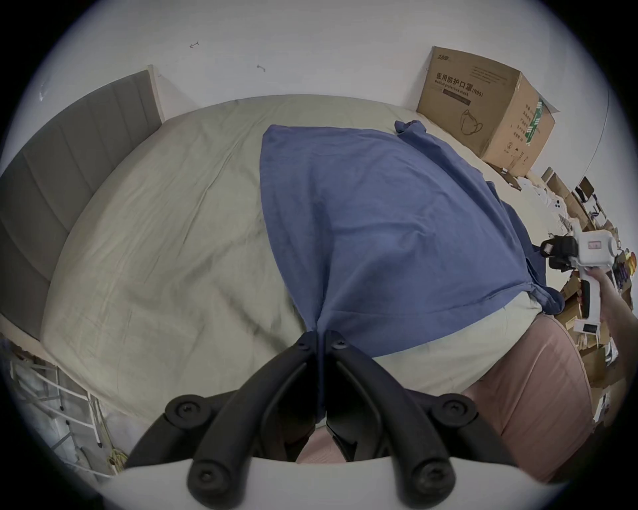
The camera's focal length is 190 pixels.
Input: Pixel (431, 362) and pixel (236, 101): which is further from the camera?
Output: pixel (236, 101)
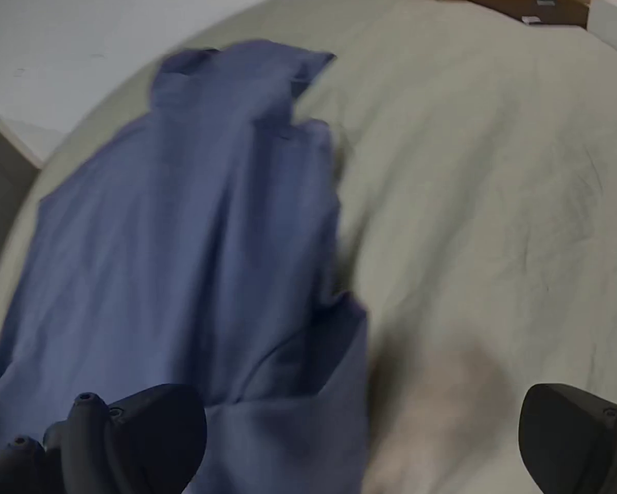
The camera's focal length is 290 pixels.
Input: Pixel (196, 46) and pixel (490, 362): which is further from the camera?
Output: pixel (196, 46)
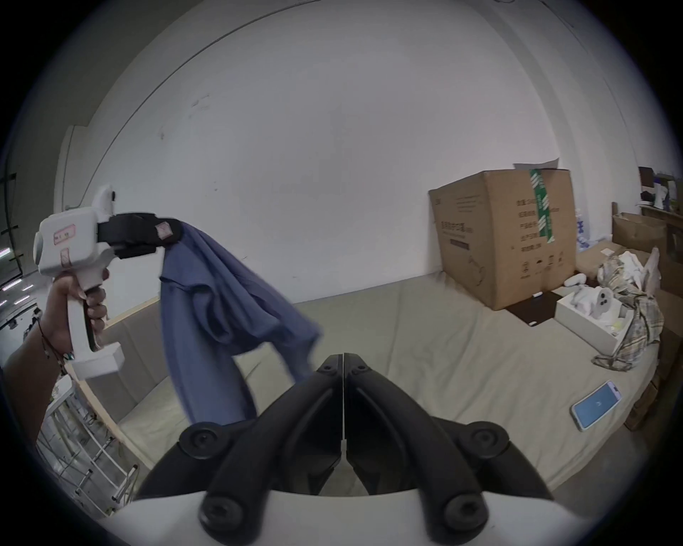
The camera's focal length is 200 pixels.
Input: Pixel (254, 158) and pixel (386, 105): which is further from the camera?
Output: pixel (254, 158)
